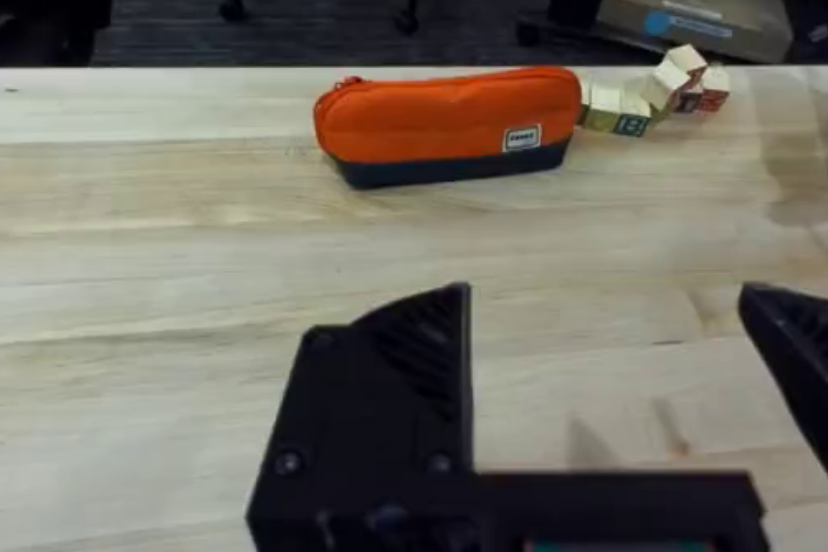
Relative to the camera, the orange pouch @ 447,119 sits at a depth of 494mm.
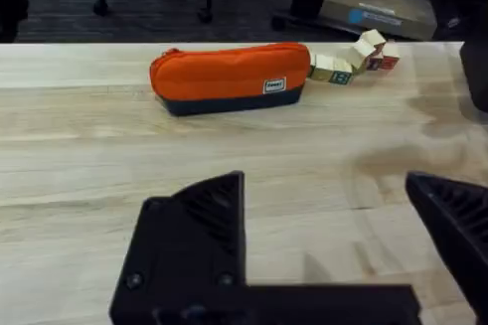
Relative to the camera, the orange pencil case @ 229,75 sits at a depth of 496mm.
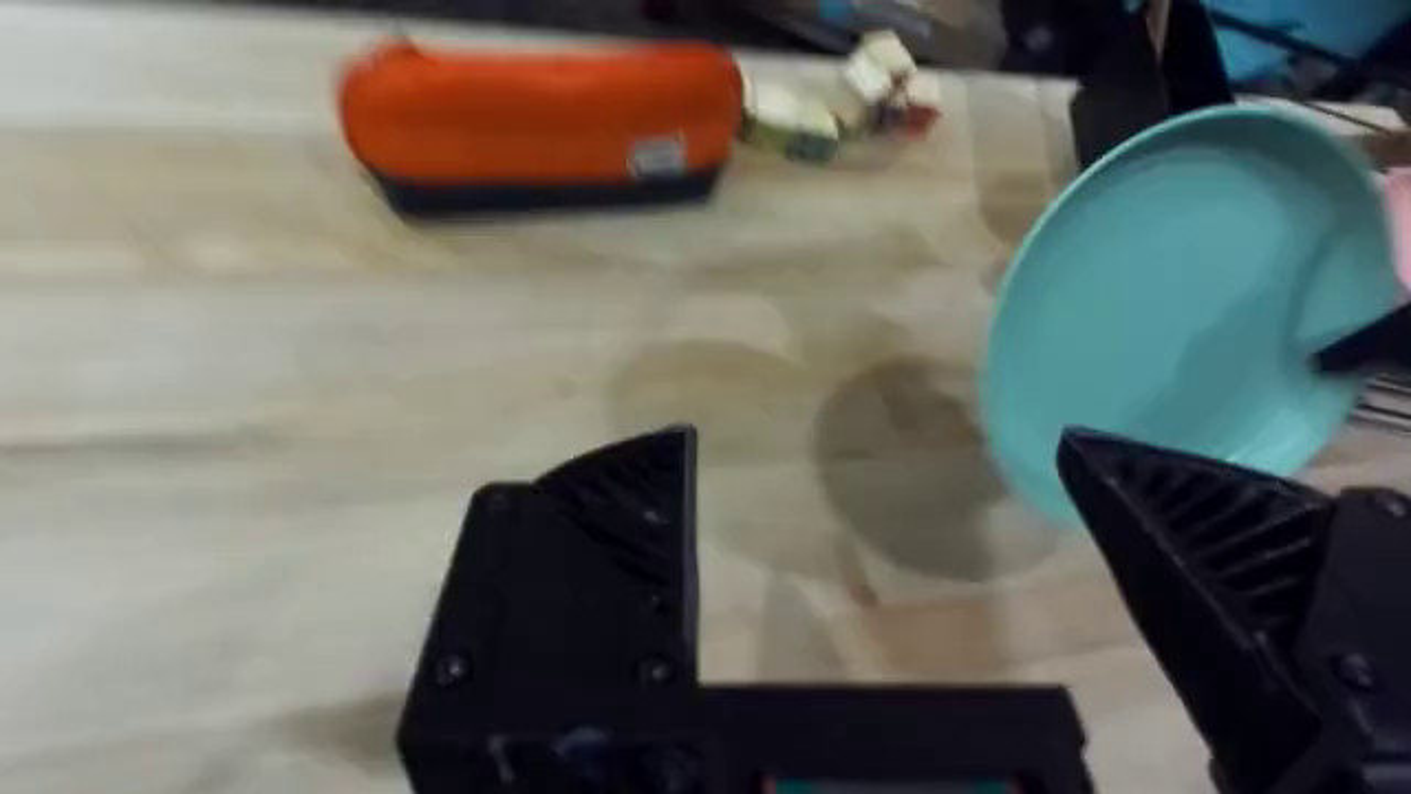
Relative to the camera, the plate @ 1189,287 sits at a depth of 330mm.
